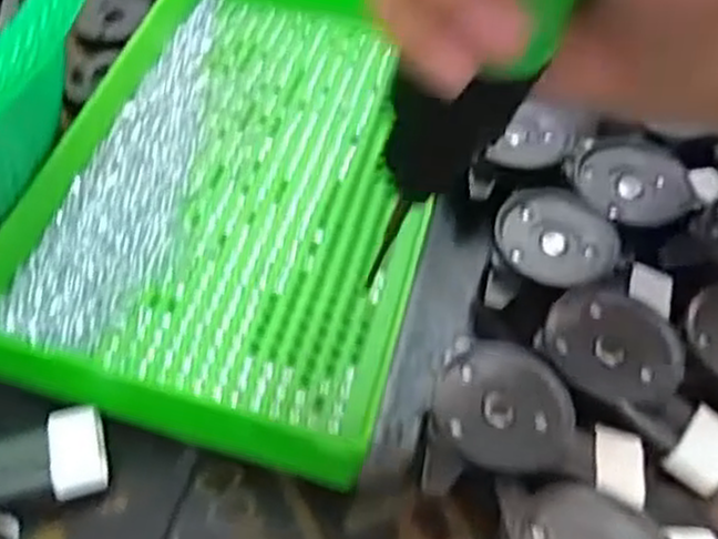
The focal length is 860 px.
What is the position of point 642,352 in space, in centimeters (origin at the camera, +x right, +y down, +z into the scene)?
(9.2, 2.7, 30.6)

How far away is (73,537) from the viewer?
27.5cm

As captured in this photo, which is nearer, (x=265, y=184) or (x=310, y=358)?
(x=310, y=358)

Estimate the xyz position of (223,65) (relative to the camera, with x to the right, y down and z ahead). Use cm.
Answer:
(-6.5, -9.7, 39.9)

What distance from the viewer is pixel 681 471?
11.71 inches

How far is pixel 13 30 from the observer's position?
244 mm

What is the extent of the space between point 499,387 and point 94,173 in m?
0.179

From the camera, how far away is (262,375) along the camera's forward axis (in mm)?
302

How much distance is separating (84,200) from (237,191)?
6.3 cm

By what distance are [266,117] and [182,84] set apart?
4.4cm

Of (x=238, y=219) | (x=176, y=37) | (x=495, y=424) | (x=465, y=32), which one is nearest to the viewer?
(x=465, y=32)

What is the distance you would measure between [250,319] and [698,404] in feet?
0.497

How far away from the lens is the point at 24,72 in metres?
0.241

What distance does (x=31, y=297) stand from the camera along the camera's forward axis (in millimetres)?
303

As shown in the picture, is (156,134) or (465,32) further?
(156,134)

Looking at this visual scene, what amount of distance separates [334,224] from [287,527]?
4.70 inches

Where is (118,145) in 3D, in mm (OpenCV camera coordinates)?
(-103, -53, 352)

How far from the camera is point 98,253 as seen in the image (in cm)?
32.1

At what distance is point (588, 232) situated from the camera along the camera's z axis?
335mm

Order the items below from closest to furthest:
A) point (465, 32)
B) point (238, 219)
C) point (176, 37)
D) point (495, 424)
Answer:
point (465, 32), point (495, 424), point (238, 219), point (176, 37)

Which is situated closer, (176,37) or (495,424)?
(495,424)

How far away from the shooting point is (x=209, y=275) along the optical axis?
32.4cm

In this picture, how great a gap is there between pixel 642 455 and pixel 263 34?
25.3cm
